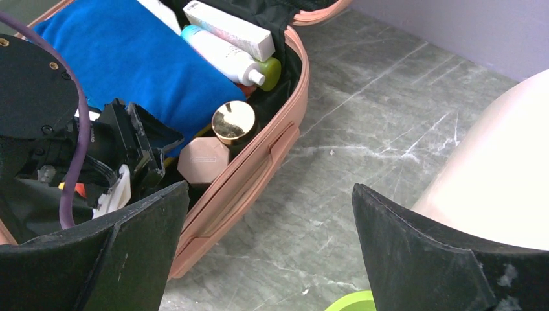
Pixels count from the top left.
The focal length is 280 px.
From the camera's viewpoint, the farther of point (130,128) and the long white box seen at (227,29) is the long white box seen at (227,29).
Of point (364,16) and the green cap seen at (271,74), the one sitting further away is point (364,16).
Point (91,235) has a depth from the camera of 7.7 cm.
Point (178,94) has a depth from the camera of 35.2 cm.
In this image, the depth of point (262,108) is roughly 41.7 cm.
Along the camera's viewing axis, point (293,289) is 34.3 cm out.
The segment joining the green cap seen at (271,74) and the long white box seen at (227,29) has a length of 8.6 cm.
